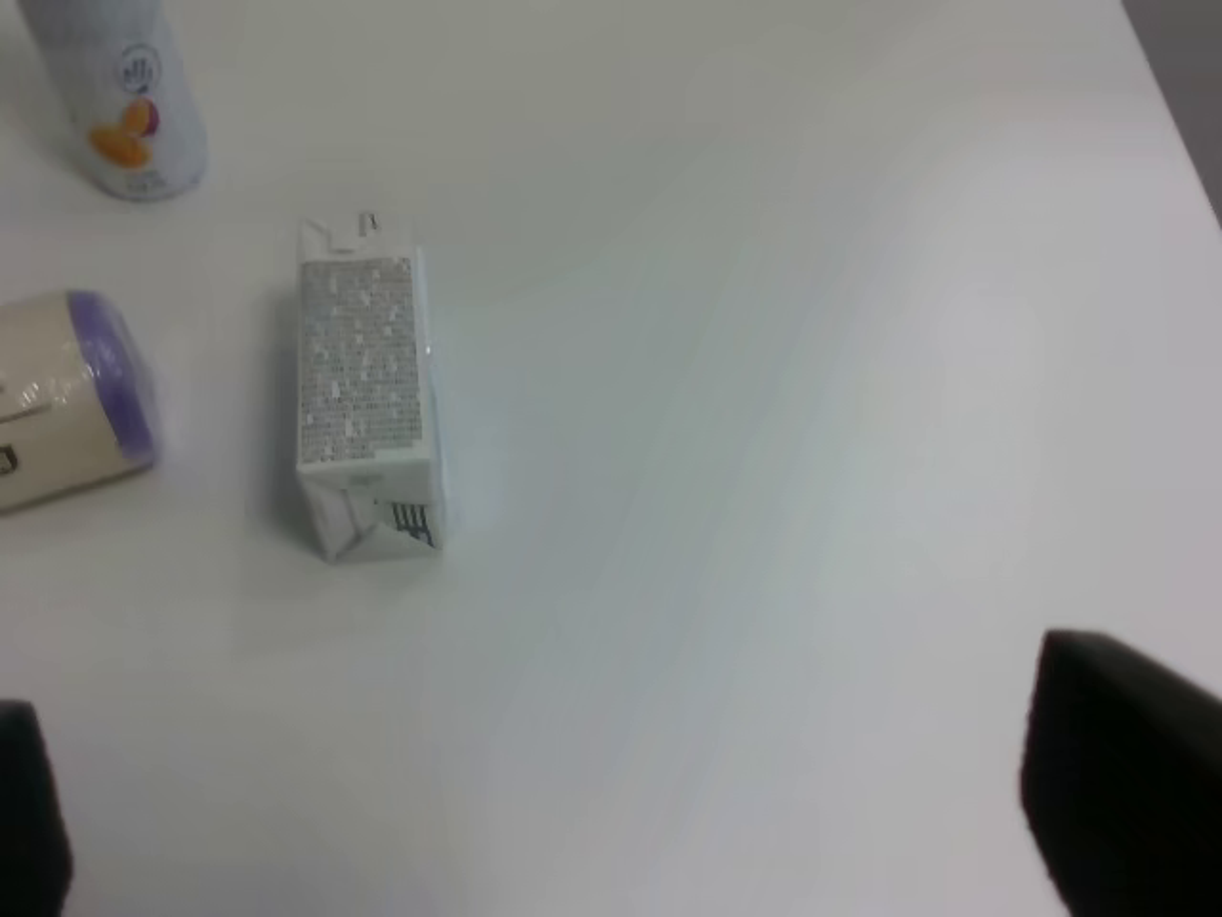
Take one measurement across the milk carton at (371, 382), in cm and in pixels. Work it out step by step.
True size: about 4.2 cm
Edges: (297, 389), (432, 377)
Size in the image = sqrt((432 - 297)^2 + (389 - 377)^2) = 136 px
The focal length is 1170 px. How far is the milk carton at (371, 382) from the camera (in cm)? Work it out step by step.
Depth = focal length * true size / size in the image = 1170 * 4.2 / 136 = 36.1 cm
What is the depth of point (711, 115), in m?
0.549
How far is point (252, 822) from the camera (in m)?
0.357
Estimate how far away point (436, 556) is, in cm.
41.1
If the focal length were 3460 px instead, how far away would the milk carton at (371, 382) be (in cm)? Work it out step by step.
Depth = focal length * true size / size in the image = 3460 * 4.2 / 136 = 106.9 cm
